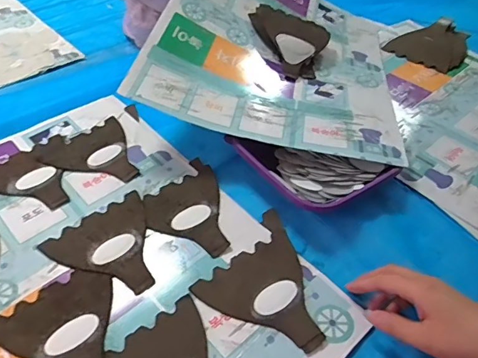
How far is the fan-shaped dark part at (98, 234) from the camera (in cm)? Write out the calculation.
Opposite edges: (38, 250), (139, 195)
Real size: about 13.1 cm
Apparent size = sqrt((139 - 38)^2 + (250 - 195)^2) = 115 px
Focal length: about 430 px
Depth = focal length * real size / apparent size = 430 * 13.1 / 115 = 49.0 cm
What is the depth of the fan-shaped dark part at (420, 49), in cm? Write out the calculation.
Opposite edges: (390, 40), (461, 65)
Real size: about 15.0 cm
Apparent size = sqrt((461 - 390)^2 + (65 - 40)^2) = 75 px
Depth = focal length * real size / apparent size = 430 * 15.0 / 75 = 86.0 cm
